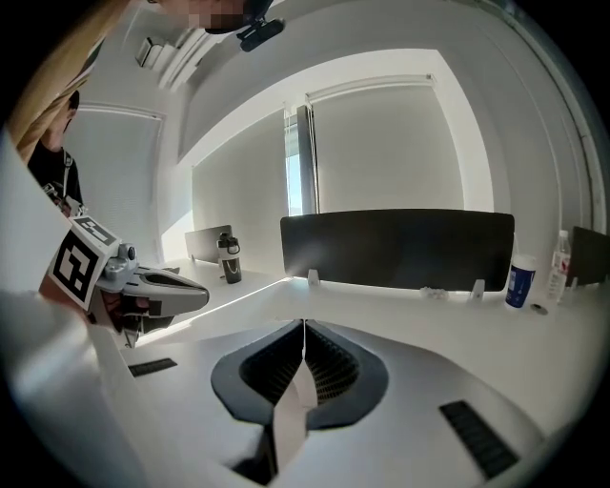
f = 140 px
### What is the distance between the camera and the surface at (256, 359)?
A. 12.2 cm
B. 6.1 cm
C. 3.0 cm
B.

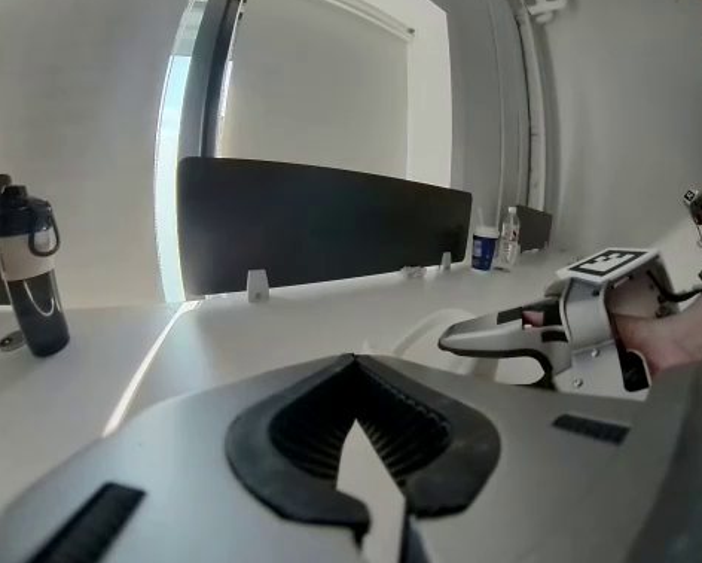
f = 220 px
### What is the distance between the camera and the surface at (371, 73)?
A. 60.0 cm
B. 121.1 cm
A.

